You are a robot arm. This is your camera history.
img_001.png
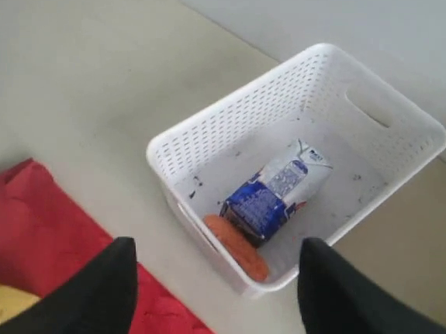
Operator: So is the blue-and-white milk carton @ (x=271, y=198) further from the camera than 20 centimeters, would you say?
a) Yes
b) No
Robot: a) Yes
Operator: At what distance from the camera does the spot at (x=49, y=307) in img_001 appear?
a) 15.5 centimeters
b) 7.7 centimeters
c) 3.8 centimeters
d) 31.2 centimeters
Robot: b) 7.7 centimeters
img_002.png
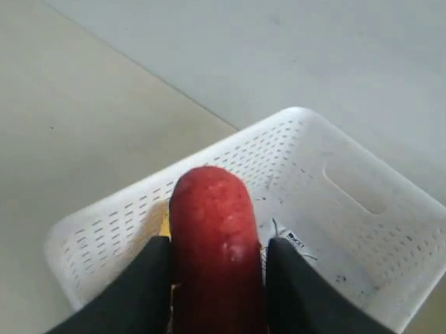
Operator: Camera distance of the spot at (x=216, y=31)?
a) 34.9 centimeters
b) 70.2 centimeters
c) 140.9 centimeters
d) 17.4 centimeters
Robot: a) 34.9 centimeters
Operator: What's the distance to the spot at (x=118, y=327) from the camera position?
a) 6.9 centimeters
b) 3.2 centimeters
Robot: a) 6.9 centimeters
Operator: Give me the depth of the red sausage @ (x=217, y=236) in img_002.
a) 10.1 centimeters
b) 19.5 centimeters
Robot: a) 10.1 centimeters
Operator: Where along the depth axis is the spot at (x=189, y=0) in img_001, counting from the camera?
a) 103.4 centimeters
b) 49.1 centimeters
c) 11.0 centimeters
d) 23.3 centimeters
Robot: b) 49.1 centimeters
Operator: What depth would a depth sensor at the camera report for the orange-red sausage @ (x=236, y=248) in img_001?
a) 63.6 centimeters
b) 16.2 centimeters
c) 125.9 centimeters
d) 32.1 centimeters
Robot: d) 32.1 centimeters
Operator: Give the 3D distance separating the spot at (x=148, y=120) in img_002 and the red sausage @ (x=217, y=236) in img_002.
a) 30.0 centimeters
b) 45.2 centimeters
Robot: a) 30.0 centimeters
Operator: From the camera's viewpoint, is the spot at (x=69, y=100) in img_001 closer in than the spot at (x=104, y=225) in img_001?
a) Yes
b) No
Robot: b) No
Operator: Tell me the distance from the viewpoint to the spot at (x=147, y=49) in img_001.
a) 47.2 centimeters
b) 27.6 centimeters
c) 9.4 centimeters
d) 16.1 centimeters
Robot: a) 47.2 centimeters
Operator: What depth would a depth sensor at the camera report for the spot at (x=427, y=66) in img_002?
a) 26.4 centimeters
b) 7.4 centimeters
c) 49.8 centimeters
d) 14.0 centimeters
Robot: a) 26.4 centimeters
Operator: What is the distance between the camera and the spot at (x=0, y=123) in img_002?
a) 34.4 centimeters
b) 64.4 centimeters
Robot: a) 34.4 centimeters
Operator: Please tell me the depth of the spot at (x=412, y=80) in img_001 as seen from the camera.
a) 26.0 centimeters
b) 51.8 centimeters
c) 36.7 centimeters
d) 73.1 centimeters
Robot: c) 36.7 centimeters
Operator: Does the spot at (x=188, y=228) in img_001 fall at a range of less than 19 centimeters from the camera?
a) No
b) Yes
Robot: a) No
